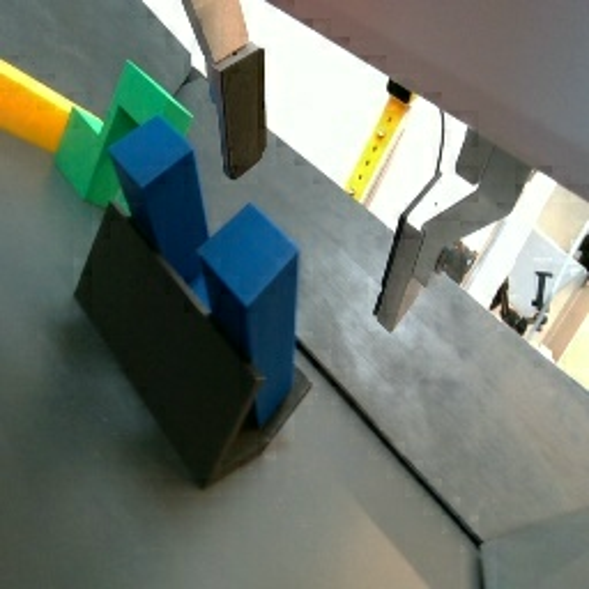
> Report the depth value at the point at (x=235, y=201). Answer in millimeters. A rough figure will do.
499 millimeters
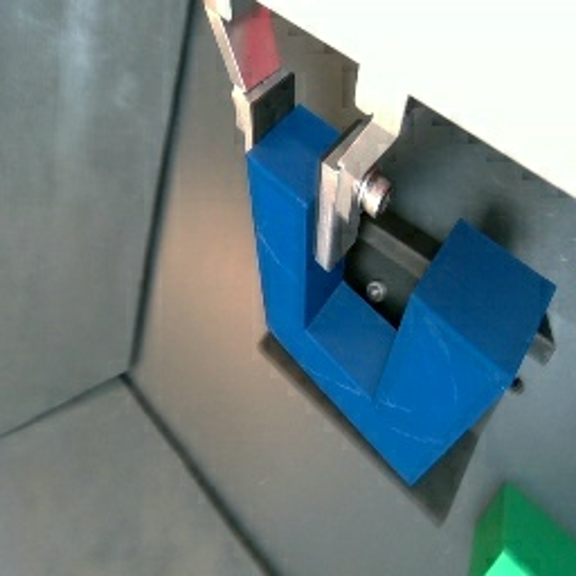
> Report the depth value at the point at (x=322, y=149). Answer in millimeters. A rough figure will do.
130 millimeters
